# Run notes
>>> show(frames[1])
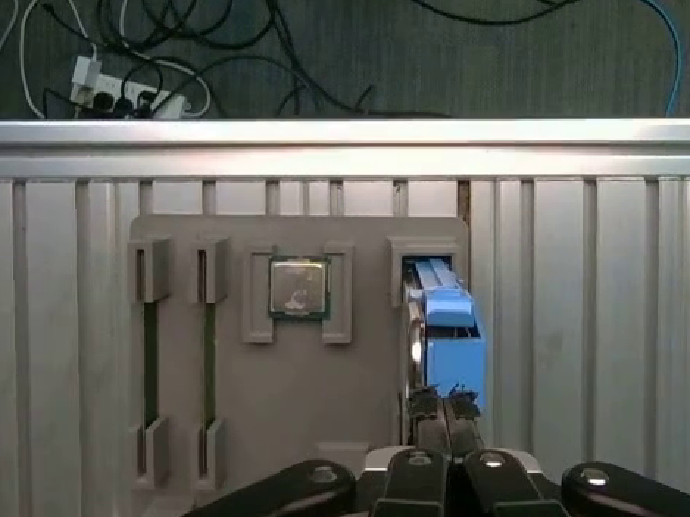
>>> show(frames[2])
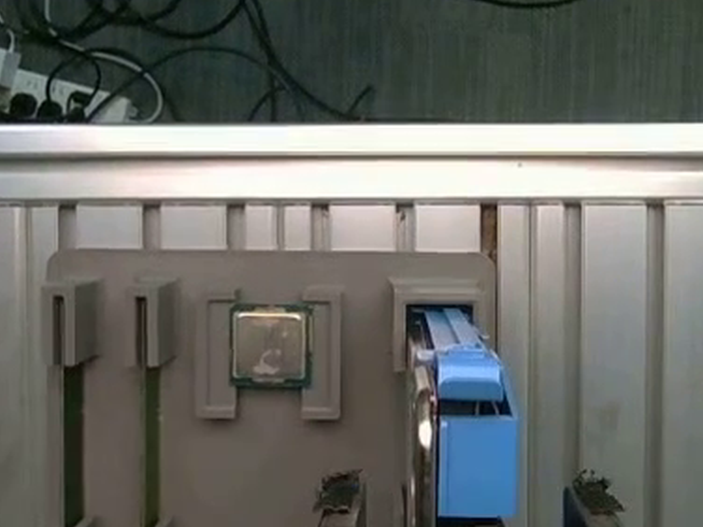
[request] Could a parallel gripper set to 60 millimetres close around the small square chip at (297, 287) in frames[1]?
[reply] yes
